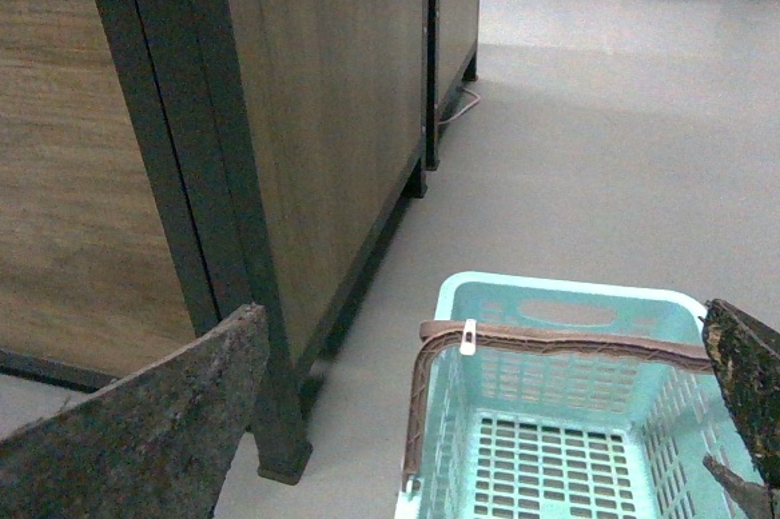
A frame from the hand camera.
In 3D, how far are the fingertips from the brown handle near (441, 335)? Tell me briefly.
roughly 30.8 cm
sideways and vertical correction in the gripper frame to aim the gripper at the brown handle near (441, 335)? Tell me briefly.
You'd move 0.2 cm right and 21.5 cm down.
